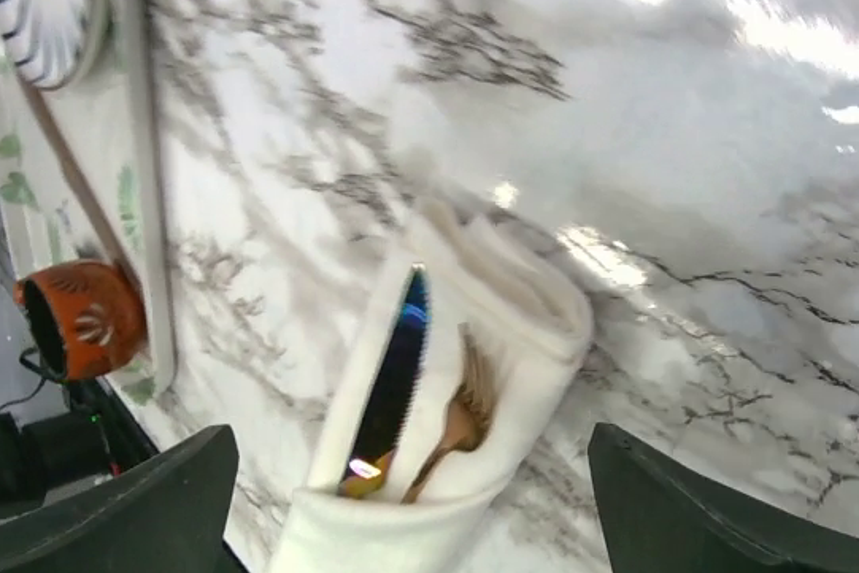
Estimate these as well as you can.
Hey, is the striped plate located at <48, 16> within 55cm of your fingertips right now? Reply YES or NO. YES
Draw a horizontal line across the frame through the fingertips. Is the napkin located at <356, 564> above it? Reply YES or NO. NO.
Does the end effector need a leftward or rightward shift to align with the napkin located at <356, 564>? Horizontally, the napkin located at <356, 564> is offset from the gripper to the left.
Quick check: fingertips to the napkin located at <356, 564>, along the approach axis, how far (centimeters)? The fingertips would draw even with the napkin located at <356, 564> after a forward move of 4cm.
